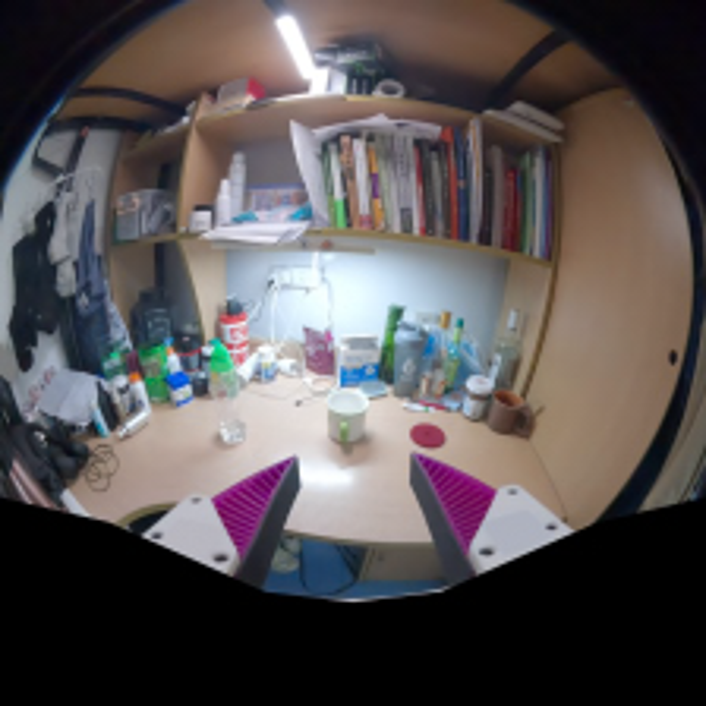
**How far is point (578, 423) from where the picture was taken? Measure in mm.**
433 millimetres

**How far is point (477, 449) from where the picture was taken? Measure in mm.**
610 millimetres

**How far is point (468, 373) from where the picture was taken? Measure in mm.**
818 millimetres

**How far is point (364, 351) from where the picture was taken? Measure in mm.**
821 millimetres

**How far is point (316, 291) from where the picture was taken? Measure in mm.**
1002 millimetres

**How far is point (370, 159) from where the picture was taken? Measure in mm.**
521 millimetres

